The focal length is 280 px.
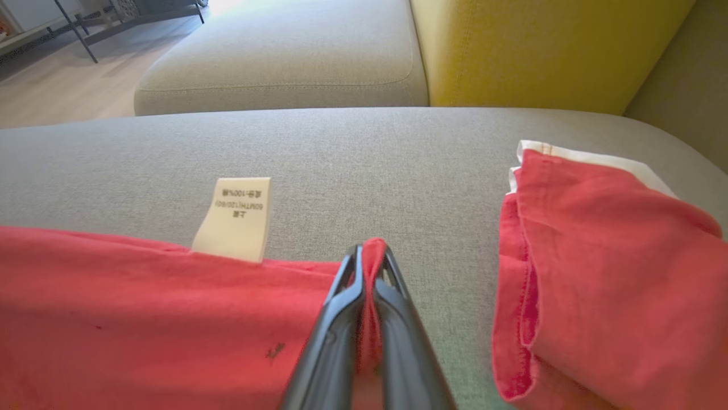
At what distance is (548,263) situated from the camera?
134mm

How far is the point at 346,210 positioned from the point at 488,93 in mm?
375

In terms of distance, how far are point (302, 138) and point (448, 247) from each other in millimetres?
189

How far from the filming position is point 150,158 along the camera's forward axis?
0.28 m

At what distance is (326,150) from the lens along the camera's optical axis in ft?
0.91

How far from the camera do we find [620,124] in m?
0.35

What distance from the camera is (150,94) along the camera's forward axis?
513 millimetres

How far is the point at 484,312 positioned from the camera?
6.56 inches

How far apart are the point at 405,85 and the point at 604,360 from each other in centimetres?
50.8

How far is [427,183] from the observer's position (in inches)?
9.44

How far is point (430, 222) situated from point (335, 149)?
0.413 feet

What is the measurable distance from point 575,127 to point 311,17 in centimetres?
64.1

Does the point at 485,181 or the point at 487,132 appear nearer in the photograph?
the point at 485,181

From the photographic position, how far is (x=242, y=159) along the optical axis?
0.882 feet

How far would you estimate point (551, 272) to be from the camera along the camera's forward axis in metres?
0.13

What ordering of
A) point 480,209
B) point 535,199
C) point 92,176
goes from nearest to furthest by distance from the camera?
point 535,199, point 480,209, point 92,176

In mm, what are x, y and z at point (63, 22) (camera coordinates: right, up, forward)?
(-2230, 1526, 1910)

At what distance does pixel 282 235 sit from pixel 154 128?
9.98 inches

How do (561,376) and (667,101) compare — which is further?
(667,101)

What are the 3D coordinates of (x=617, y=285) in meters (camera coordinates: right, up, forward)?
(0.126, -0.028, 0.136)

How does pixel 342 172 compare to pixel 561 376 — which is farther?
pixel 342 172

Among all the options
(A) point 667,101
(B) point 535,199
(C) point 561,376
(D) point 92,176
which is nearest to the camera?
(C) point 561,376

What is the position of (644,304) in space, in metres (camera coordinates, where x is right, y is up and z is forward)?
(0.138, -0.038, 0.134)
